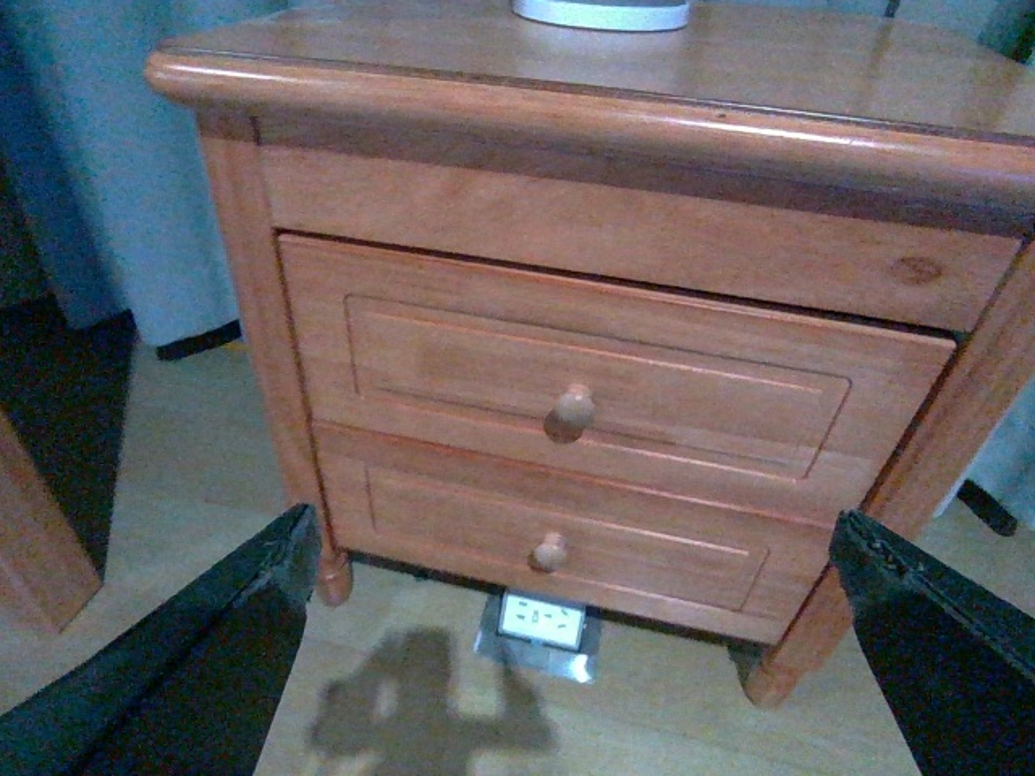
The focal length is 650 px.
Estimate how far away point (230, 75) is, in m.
0.30
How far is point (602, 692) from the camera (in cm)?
58.6
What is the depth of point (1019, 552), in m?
0.74
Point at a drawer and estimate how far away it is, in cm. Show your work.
Pixel: (764, 411)
Edges: (297, 336), (900, 434)
Size in pixels = √((900 − 297)² + (434 − 336)²) = 611 px
Physical size ≈ 36.6 cm
Depth = focal length × physical size / size in pixels = 650 × 36.6 / 611 = 38.9 cm
